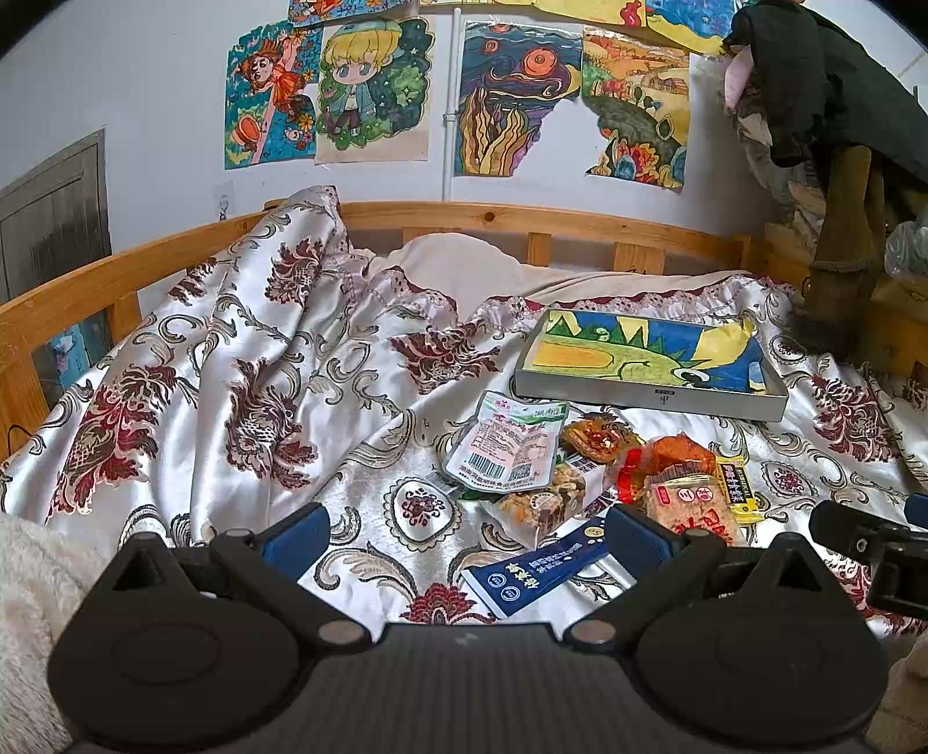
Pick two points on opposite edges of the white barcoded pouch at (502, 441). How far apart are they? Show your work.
Physical size ≈ 8.5 cm
Edge pixels: (464, 432), (555, 455)
Size in the image = sqrt((555 - 464)^2 + (455 - 432)^2) = 94 px
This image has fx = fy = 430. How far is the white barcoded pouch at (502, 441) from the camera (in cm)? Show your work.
Depth = focal length * physical size / size in the image = 430 * 8.5 / 94 = 38.9 cm
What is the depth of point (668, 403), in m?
0.471
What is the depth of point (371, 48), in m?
0.683
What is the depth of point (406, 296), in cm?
68.0
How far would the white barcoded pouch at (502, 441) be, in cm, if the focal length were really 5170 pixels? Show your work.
Depth = focal length * physical size / size in the image = 5170 * 8.5 / 94 = 467.5 cm
